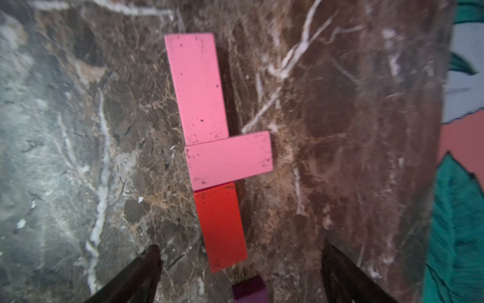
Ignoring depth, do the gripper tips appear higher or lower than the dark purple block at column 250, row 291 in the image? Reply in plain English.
The gripper tips are higher in the image.
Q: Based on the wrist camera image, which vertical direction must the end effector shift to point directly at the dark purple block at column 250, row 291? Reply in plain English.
In the wrist camera image, pointing straight at the dark purple block at column 250, row 291 requires the gripper to move down.
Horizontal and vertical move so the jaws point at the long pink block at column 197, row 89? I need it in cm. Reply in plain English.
Depth aside, aligning with the long pink block at column 197, row 89 needs a move of 2.8 centimeters left and 7.5 centimeters up.
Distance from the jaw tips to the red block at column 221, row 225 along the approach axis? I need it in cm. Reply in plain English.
The approach-axis offset between the TCP and the red block at column 221, row 225 is 2.8 centimeters.
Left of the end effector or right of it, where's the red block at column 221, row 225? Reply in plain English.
Relative to the gripper, the red block at column 221, row 225 is on the left.
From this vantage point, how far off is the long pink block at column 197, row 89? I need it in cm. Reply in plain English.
Measured from the camera, the long pink block at column 197, row 89 is 10.7 centimeters away.
